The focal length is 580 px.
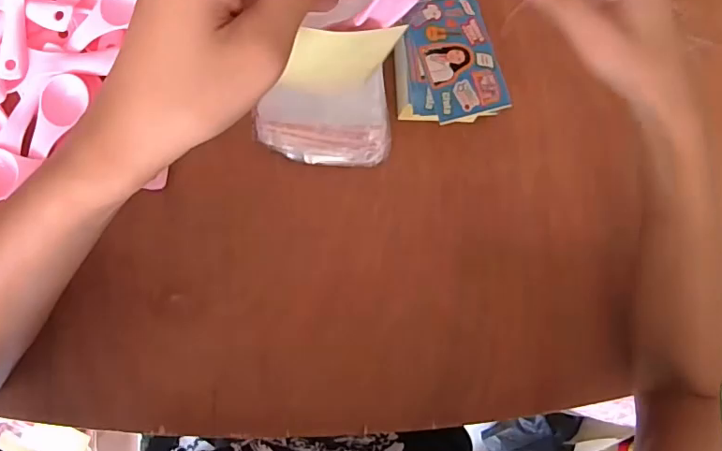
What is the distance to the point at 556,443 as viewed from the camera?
4.195 ft

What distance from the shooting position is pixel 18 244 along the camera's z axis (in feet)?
0.728

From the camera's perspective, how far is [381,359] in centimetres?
39.9

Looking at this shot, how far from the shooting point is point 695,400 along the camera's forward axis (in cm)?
35.4

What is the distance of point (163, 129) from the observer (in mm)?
204

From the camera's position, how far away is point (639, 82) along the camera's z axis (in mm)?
265

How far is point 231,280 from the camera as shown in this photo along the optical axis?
384 millimetres

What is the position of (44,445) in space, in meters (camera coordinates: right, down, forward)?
(-0.510, 0.387, 0.819)

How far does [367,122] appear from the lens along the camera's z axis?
0.394m

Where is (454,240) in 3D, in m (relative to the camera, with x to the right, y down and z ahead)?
(0.068, 0.012, 0.420)

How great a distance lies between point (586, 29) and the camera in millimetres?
254
